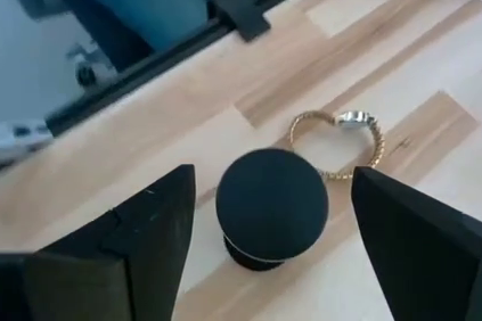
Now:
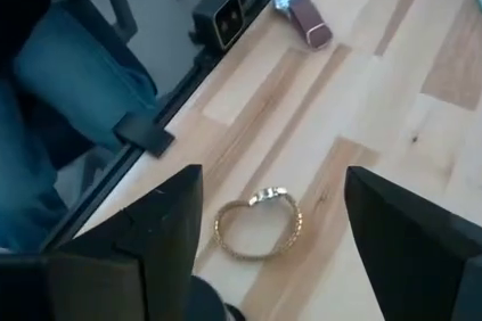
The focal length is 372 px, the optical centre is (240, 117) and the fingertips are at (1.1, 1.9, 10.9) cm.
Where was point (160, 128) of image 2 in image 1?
[259, 11]
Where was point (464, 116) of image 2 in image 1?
out of view
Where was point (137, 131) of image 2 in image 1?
[233, 6]
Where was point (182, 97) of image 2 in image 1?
out of view
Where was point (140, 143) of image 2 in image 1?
[234, 20]
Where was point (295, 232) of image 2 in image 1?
[371, 164]
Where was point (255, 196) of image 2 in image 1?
[344, 114]
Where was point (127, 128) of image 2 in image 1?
out of view
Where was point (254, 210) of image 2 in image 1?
[333, 128]
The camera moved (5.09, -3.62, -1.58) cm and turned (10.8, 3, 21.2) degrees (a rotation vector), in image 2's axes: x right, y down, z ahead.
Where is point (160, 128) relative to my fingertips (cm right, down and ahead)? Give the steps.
In image 1: (259, 11)
Lens distortion: small
Corrected for the turn = (259, 11) rotated by (-10.8, -3, -21.2) degrees = (214, 86)
Disparity in x = 214 - 160 = 54 px
Pixels from centre = 214 - 240 = -26 px
Depth = (focal length · move right - pixels from centre · move ahead) / disparity = (372 · 5.09 - (-26) · (-1.58)) / 54 = (1893.48 - 41.08) / 54 = 1852.4 / 54 = 34.3 cm
Right of the camera = (x - centre x) · depth / focal length = (160 - 240) · 34.3 / 372 = -7.4 cm
Down from the camera = (y - centre y) · depth / focal length = (128 - 117) · 34.3 / 372 = 1.0 cm
Offset = (right, down, depth) - fingertips = (-7.4, 1.0, 34.3) - (1.1, 1.9, 10.9) = (-8.5, -0.9, 23.4) cm
Would closing now pinch that exact spot? no
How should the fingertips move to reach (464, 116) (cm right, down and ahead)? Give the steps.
In image 1: out of view, so can't triangulate
Estimated depth ≈ 31.0 cm
Right of the camera ≈ 18.9 cm
Down from the camera ≈ -0.1 cm
Offset = (right, down, depth) - fingertips = (18.9, -0.1, 31.0) - (1.1, 1.9, 10.9) = (17.8, -2.0, 20.1) cm
Would closing now pinch that exact spot? no
